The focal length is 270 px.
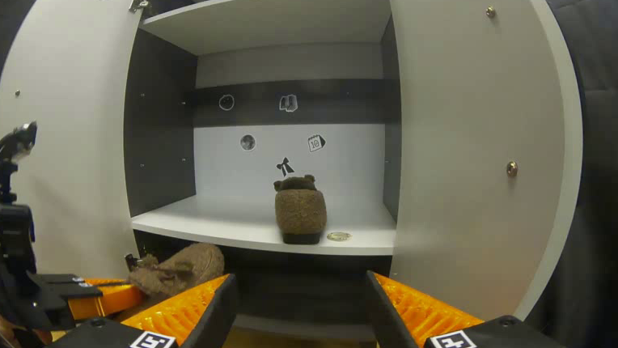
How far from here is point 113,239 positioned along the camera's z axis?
1.117 ft

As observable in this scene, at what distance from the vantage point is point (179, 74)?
534 mm

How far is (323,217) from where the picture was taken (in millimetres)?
361

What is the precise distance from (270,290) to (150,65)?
60.1 cm

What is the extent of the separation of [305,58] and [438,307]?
61.9 centimetres

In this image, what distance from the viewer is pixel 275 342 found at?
0.445 m

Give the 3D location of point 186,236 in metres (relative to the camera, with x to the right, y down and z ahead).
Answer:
(-0.202, 0.119, 0.381)

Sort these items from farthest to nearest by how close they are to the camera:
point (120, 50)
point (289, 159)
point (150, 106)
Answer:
point (289, 159), point (150, 106), point (120, 50)

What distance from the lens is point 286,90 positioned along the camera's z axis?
0.589 meters

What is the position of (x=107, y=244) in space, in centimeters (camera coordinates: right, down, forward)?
(-34.0, 13.9, 32.4)

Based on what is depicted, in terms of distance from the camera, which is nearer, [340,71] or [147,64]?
[147,64]

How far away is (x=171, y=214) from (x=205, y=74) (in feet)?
1.387

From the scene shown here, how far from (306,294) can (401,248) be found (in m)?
0.286

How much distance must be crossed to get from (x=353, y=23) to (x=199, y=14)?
312 mm

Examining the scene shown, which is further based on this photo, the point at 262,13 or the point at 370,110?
the point at 370,110

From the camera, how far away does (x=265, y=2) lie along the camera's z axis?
0.356m

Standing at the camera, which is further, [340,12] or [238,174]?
[238,174]

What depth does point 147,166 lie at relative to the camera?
1.506 feet

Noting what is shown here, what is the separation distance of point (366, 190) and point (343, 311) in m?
0.318

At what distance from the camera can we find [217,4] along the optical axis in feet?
1.125

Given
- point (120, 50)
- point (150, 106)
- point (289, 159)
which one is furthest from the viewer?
point (289, 159)

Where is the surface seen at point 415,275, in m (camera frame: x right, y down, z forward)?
(0.117, 0.126, 0.246)

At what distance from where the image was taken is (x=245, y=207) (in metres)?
0.548
